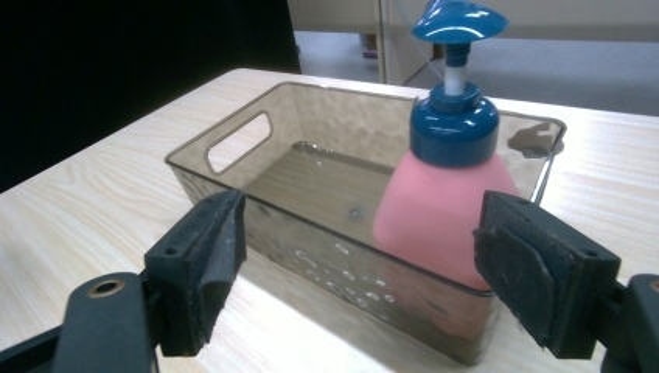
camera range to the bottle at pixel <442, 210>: 149 mm
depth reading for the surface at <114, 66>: 1024 mm
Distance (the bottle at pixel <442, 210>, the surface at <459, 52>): 65 mm
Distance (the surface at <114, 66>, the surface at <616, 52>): 2436 mm
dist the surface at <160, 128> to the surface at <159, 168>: 121 mm
